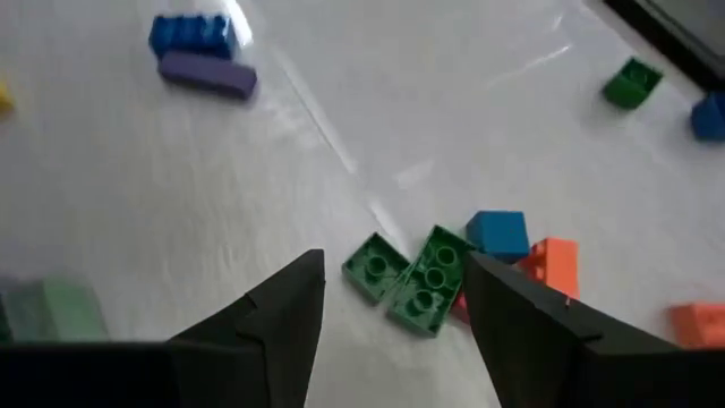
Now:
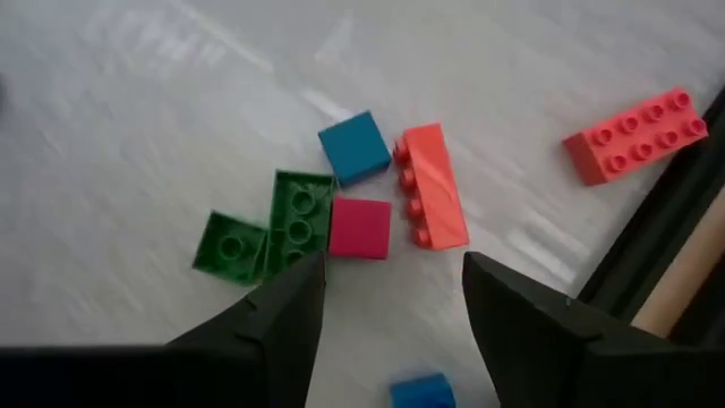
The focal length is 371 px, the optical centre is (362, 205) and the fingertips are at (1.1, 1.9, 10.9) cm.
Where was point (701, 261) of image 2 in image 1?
out of view
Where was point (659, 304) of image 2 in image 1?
out of view
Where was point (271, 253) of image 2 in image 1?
[407, 285]
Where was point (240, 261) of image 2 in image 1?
[381, 280]
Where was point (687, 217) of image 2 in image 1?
out of view
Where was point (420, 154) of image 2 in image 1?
[555, 260]
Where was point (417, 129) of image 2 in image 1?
[557, 240]
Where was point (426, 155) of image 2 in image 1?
[559, 262]
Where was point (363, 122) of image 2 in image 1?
[515, 218]
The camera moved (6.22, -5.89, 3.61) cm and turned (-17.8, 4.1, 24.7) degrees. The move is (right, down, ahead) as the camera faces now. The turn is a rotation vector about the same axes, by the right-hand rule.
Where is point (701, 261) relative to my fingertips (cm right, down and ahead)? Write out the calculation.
In image 1: out of view, so can't triangulate
Estimated depth ≈ 21.1 cm
Right of the camera ≈ 19.6 cm
Down from the camera ≈ 3.2 cm
Offset = (right, down, depth) − fingertips = (19.6, 3.2, 21.1) − (1.1, 1.9, 10.9) = (18.5, 1.3, 10.2) cm
Between the fingers? no
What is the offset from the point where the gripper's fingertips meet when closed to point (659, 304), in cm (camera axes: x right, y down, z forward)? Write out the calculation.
In image 1: out of view, so can't triangulate
Estimated depth ≈ 20.9 cm
Right of the camera ≈ 17.0 cm
Down from the camera ≈ 5.7 cm
Offset = (right, down, depth) − fingertips = (17.0, 5.7, 20.9) − (1.1, 1.9, 10.9) = (15.9, 3.8, 10.0) cm
Between the fingers? no
